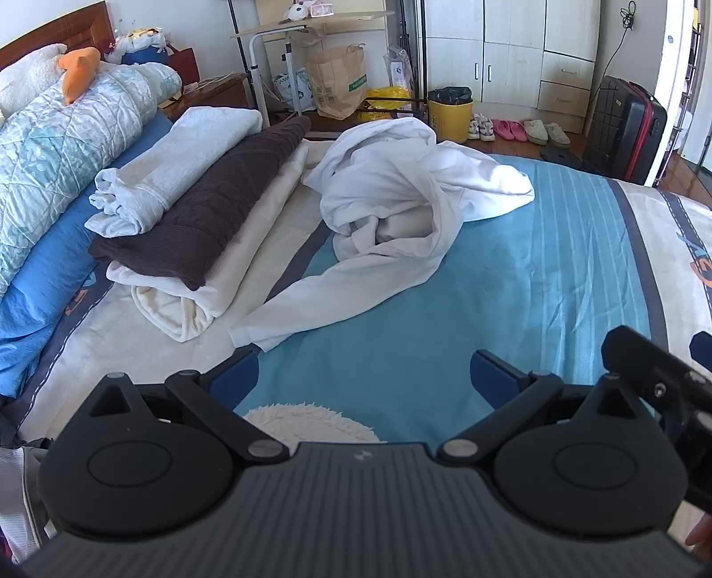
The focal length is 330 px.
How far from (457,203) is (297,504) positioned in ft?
1.49

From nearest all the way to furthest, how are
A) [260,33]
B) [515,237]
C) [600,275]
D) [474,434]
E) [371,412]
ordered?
[474,434]
[371,412]
[600,275]
[515,237]
[260,33]

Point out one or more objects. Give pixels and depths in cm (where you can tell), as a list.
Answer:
- blue bedsheet (534, 276): 41.1 cm
- quilted blue-white duvet (58, 147)
- suitcase (623, 129): 87.3 cm
- crumpled white garment (400, 195): 40.6 cm
- yellow bin (450, 113): 140.6 cm
- paper bag (337, 80): 139.2 cm

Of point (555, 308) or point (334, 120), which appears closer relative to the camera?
point (555, 308)

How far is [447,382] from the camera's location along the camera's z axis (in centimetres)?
33.5

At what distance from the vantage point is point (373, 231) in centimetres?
42.6

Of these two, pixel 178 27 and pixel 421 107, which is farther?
pixel 421 107

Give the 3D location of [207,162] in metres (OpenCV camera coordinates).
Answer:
(-0.227, -0.167, 0.428)

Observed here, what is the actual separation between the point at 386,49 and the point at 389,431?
76.39 inches

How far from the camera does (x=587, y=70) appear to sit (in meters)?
1.30

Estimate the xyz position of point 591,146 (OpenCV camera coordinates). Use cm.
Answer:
(109.4, -62.1, 121.5)

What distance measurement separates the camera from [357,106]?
1.56 meters

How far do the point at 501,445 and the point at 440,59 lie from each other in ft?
6.32

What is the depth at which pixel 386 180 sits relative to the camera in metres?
0.41

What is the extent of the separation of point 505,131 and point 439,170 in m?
1.50

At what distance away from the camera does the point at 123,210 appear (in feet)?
1.11

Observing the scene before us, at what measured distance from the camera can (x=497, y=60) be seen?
4.682 ft

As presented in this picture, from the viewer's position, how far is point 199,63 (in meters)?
1.29
